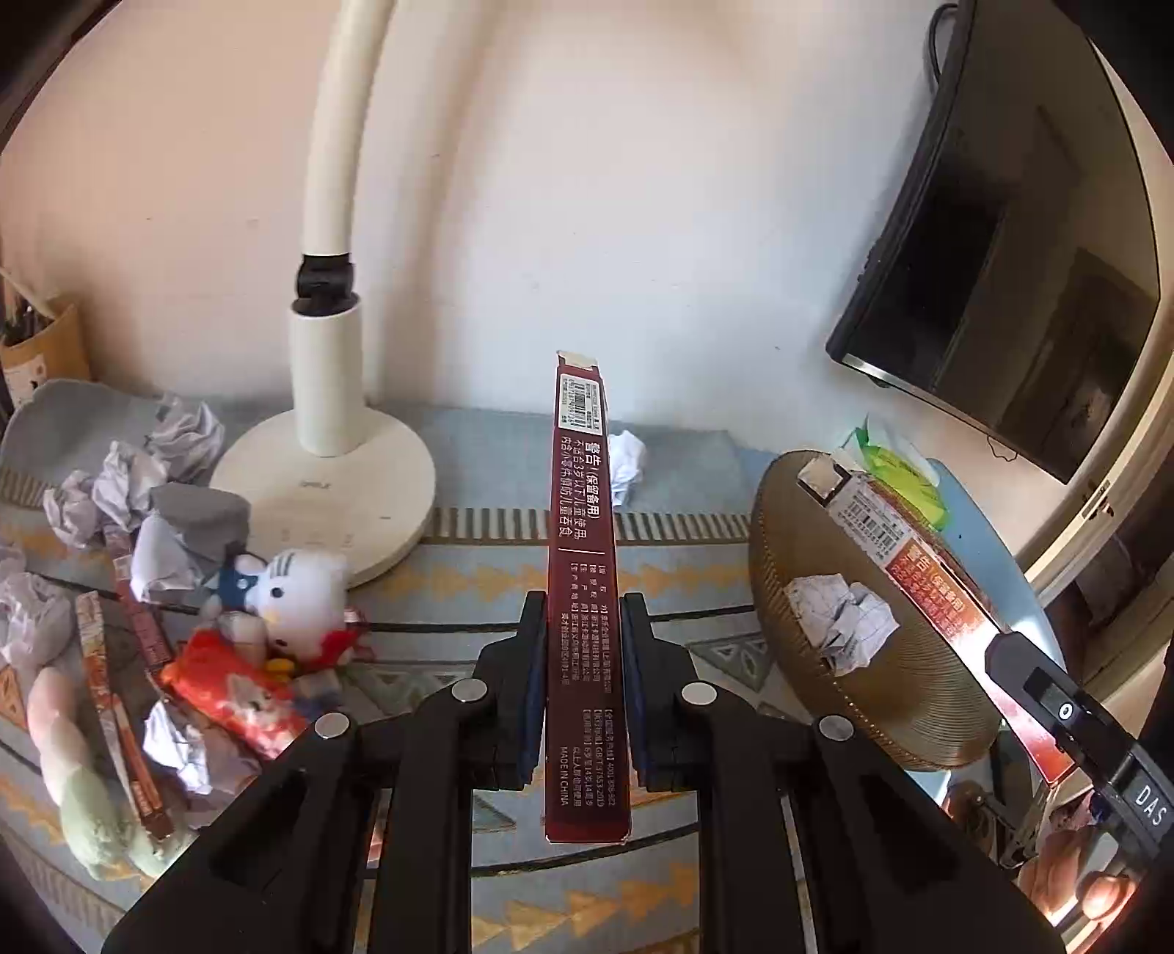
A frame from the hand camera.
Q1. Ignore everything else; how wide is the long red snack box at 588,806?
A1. I'd estimate 1.8 centimetres.

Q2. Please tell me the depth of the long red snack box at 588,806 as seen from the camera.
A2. Maybe 8.1 centimetres.

